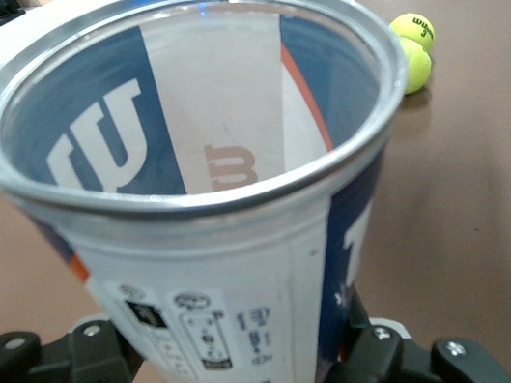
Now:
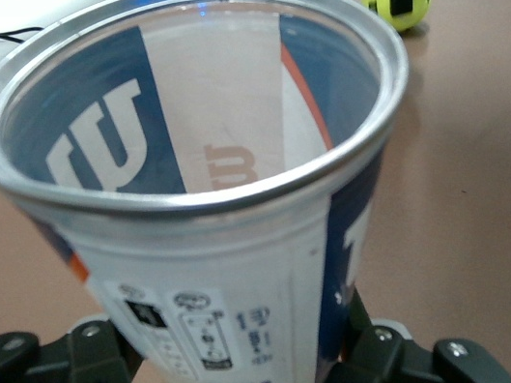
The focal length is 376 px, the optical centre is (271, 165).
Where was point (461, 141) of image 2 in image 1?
[473, 178]
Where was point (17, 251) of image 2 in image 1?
[66, 302]
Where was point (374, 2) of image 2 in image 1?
hidden
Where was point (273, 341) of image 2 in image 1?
moved
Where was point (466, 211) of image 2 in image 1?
[482, 250]
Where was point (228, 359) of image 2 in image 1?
moved
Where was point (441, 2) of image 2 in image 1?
[446, 33]
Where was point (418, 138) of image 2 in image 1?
[432, 177]
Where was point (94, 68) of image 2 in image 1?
moved
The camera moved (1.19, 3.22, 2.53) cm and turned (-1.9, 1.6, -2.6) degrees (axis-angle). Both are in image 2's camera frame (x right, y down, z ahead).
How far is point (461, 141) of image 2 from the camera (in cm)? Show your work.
In image 1: (473, 178)
Lens distortion: small
Without the rotation = (473, 178) rotated by (1.9, -1.6, 2.6) degrees = (459, 174)
Shift in y = 174 - 141 = 33 px
Pixels from centre = 174 - 165 = 9 px
Depth = (focal length * move down - pixels from centre * move ahead) / shift = (376 * 3.22 - 9 * 2.53) / 33 = (1210.72 - 22.77) / 33 = 1187.95 / 33 = 36.0 cm
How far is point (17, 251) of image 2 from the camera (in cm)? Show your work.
In image 1: (66, 302)
Lens distortion: small
Without the rotation = (66, 302) rotated by (1.9, -1.6, 2.6) degrees = (49, 280)
Shift in x = 49 - 17 = 32 px
Pixels from centre = 49 - 271 = -222 px
Depth = (focal length * move right - pixels from centre * move ahead) / shift = (376 * 1.19 - (-222) * 2.53) / 32 = (447.44 - (-561.66)) / 32 = 1009.1 / 32 = 31.5 cm
